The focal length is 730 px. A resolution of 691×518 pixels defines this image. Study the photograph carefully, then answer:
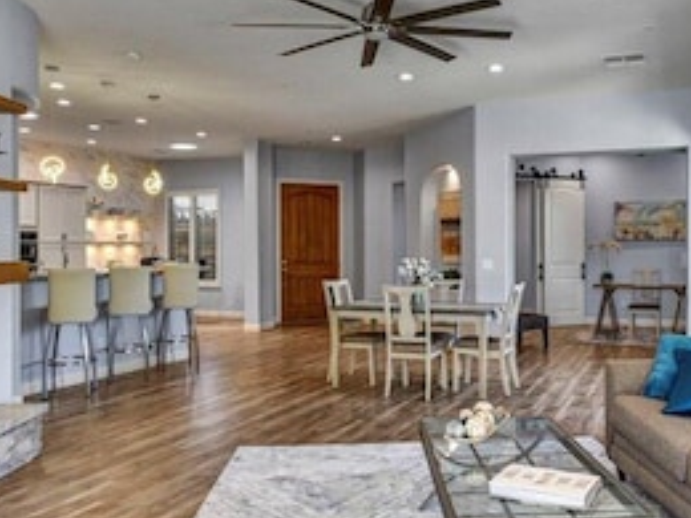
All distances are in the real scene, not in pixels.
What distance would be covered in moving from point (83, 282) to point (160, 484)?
2955 mm

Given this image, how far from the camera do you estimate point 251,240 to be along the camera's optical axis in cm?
1138

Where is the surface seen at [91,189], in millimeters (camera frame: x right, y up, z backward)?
(-3961, 1104, -12200)

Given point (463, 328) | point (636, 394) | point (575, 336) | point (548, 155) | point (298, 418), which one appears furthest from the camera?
point (575, 336)

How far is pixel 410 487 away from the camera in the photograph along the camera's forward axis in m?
3.87

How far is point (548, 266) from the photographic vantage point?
10947mm

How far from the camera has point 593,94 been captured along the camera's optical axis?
7725 mm

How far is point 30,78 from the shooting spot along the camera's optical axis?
5542mm

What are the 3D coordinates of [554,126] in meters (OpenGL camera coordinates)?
(2.39, 1.50, -7.96)

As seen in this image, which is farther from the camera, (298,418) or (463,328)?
(463,328)

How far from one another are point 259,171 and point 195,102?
120 inches

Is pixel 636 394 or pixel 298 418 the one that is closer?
pixel 636 394

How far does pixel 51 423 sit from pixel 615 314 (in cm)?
812

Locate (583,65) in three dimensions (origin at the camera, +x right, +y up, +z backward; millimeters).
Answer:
(2258, 1819, -6584)

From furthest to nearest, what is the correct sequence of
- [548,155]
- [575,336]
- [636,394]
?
[575,336]
[548,155]
[636,394]

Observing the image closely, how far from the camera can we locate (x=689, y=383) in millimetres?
3381

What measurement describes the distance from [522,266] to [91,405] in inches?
267

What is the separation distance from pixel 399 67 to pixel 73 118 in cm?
491

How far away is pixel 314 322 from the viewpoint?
41.0 feet

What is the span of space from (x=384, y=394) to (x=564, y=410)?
1.63m

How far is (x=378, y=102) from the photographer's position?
27.1ft

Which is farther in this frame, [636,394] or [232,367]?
[232,367]

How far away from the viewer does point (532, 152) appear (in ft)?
26.4
